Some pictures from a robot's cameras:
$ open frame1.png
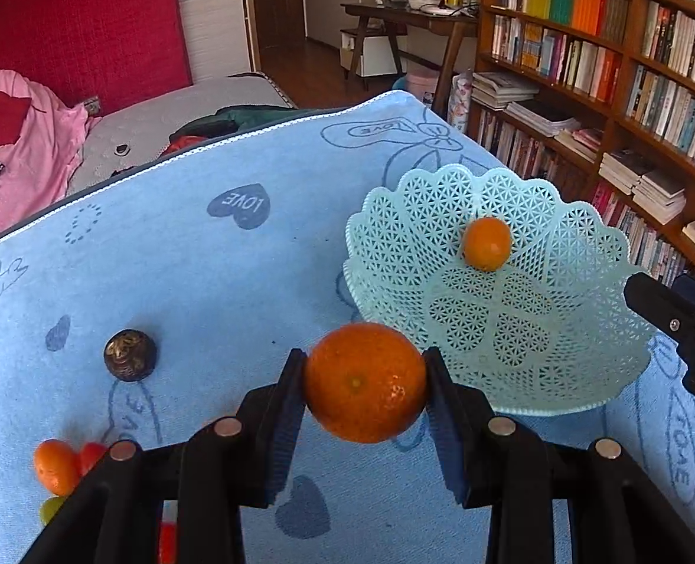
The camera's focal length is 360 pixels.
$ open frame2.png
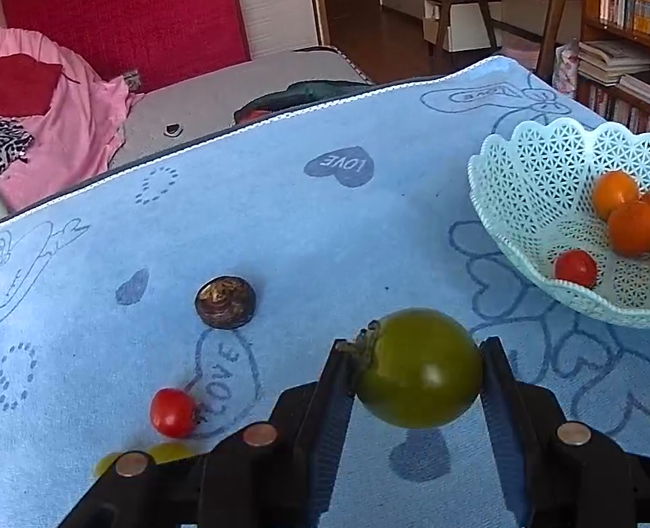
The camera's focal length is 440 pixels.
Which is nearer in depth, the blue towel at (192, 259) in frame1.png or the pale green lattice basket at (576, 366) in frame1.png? The pale green lattice basket.
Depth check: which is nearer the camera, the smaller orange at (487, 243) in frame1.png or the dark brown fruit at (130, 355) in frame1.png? The dark brown fruit.
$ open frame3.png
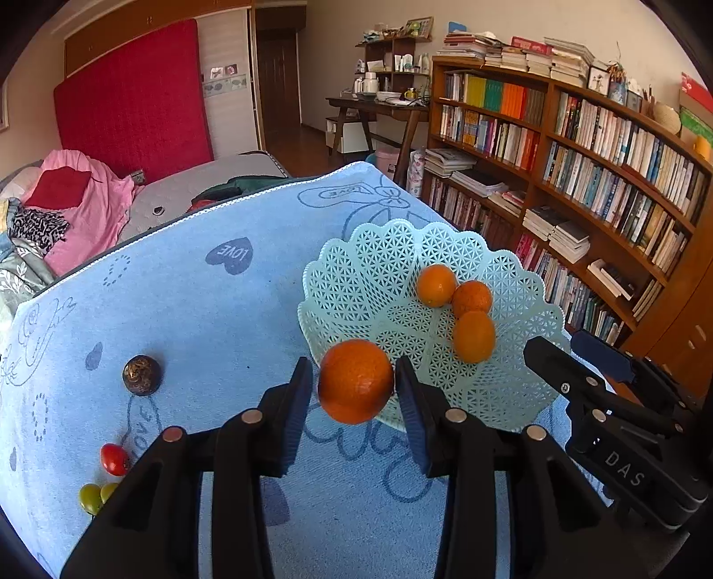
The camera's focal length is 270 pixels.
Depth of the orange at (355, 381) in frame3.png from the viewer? Approximately 0.101 m.
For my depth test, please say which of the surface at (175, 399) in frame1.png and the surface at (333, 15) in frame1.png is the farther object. The surface at (333, 15) in frame1.png.
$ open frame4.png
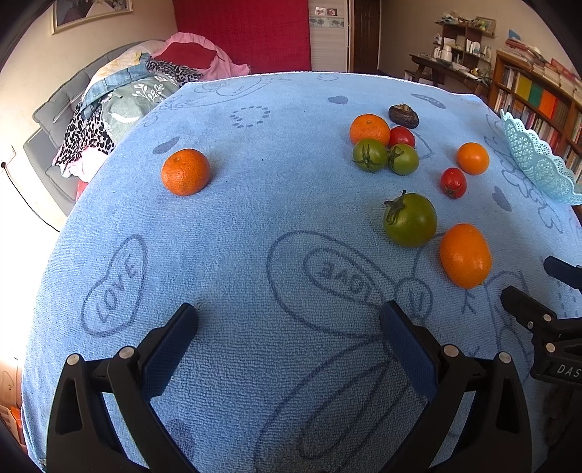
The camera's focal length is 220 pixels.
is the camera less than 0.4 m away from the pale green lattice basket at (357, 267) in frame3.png Yes.
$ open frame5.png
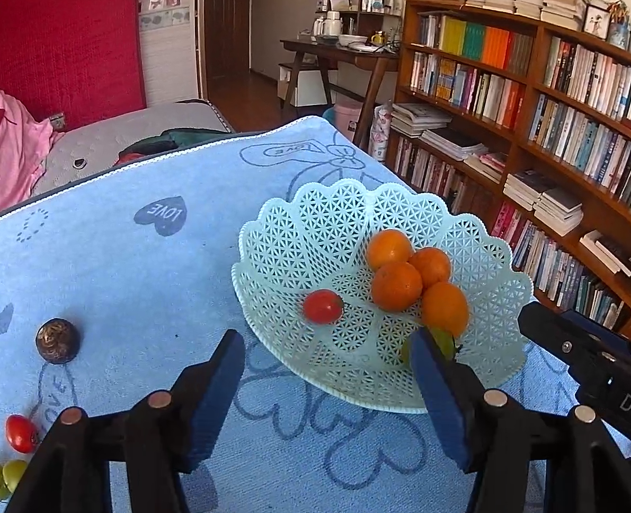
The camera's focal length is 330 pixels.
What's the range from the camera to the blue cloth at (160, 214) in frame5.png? Approximately 0.334 m.
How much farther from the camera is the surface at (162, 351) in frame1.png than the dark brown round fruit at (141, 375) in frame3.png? 0.061 m.
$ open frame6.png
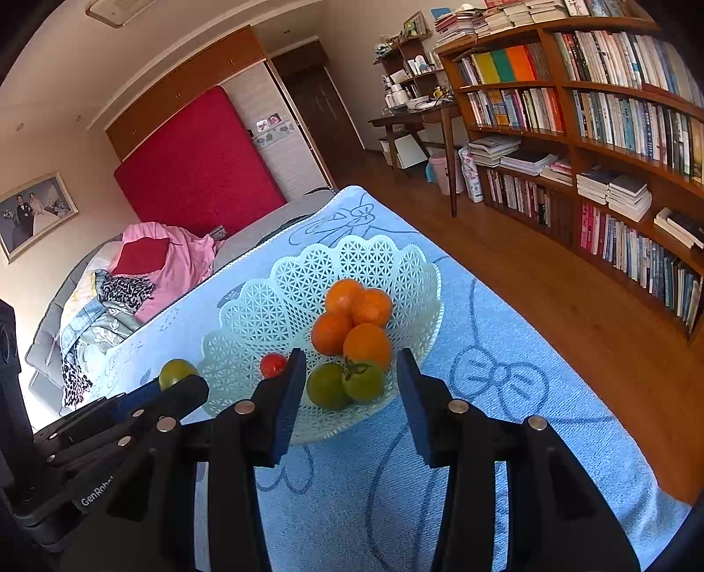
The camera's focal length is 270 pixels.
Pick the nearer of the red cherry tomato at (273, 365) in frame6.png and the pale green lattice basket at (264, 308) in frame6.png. The red cherry tomato.
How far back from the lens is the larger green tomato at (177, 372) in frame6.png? Approximately 0.133 m.
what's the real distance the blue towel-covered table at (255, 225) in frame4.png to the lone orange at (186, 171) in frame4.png Approximately 0.066 m.
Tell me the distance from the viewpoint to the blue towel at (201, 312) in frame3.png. Approximately 0.253 m.
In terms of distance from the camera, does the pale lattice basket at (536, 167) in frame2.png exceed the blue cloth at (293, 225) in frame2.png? No.
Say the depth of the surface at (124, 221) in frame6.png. Approximately 2.348 m.
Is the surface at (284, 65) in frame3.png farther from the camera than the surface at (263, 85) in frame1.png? Yes.
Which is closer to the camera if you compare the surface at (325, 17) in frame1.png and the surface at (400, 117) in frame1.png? The surface at (400, 117) in frame1.png.
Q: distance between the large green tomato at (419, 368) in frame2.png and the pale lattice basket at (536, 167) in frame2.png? Approximately 0.267 m.
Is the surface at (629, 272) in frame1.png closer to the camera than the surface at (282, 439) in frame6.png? No.
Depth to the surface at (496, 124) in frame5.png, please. Approximately 1.200 m.
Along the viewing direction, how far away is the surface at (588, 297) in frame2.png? Approximately 0.169 m.
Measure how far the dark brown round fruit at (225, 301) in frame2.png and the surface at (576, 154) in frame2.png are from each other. Approximately 0.289 m.
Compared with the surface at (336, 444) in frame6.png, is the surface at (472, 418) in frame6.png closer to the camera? Yes.
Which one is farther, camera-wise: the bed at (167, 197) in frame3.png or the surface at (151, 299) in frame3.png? The bed at (167, 197) in frame3.png.
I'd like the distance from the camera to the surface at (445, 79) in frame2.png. Approximately 0.539 m.
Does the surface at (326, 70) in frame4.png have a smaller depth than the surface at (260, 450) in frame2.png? No.
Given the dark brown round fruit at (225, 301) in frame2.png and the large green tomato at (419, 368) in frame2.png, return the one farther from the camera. The dark brown round fruit.
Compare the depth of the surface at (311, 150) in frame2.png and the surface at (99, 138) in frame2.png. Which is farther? The surface at (99, 138) in frame2.png.
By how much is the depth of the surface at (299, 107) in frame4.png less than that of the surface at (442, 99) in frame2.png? 0.223 m.
